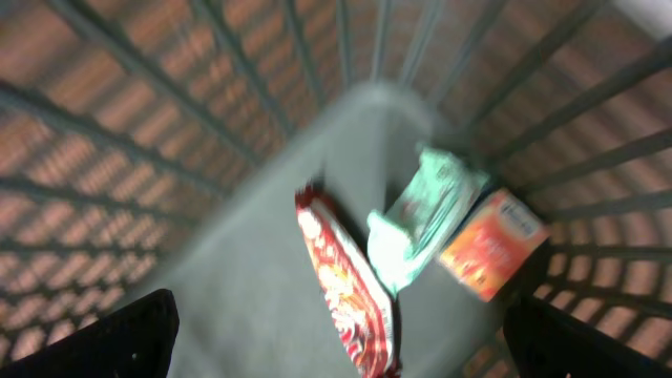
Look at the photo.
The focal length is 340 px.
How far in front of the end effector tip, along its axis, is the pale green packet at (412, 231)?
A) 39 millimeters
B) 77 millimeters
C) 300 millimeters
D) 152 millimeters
D
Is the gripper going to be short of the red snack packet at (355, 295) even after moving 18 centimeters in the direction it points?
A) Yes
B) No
B
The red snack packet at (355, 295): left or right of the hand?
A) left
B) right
B
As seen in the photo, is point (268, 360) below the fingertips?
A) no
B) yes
B
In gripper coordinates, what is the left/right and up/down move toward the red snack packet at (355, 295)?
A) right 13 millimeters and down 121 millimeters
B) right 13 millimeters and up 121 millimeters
A
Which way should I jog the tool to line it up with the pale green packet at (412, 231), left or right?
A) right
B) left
A
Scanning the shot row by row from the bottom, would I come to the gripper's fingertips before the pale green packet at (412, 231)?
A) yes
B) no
A
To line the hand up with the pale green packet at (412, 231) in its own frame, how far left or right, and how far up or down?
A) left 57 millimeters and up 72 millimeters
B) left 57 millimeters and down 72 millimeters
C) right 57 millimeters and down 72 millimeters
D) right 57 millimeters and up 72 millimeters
C
